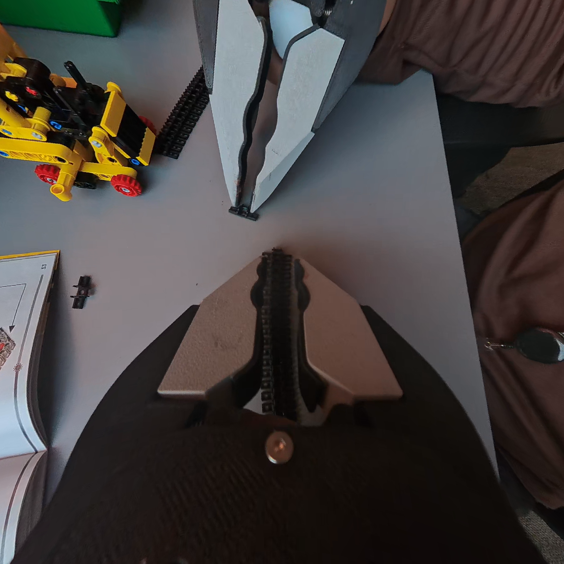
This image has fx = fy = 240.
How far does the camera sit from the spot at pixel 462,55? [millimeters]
The spot at pixel 462,55 appears at a camera distance of 204 mm.
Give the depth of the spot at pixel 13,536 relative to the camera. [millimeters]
Measured from the camera, the spot at pixel 13,536 is 111 mm away.
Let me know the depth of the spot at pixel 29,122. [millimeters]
The estimated depth of the spot at pixel 29,122 from the camera is 131 mm.
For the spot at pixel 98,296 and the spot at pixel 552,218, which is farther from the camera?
Comparing the spot at pixel 98,296 with the spot at pixel 552,218, the object at greater depth is the spot at pixel 552,218.
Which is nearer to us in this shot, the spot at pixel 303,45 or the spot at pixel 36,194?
Looking at the spot at pixel 303,45 and the spot at pixel 36,194, what sits nearer the lens is the spot at pixel 303,45.
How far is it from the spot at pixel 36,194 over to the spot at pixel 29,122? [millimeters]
Going straight from the spot at pixel 36,194 to the spot at pixel 29,122 covers 56 mm.
